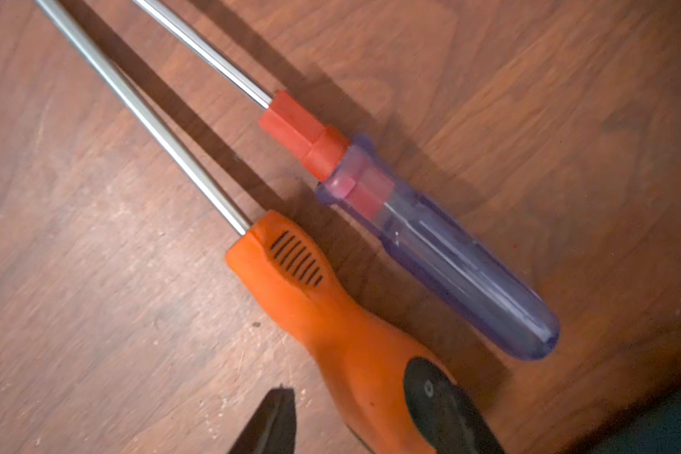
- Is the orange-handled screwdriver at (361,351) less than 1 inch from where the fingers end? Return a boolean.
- True
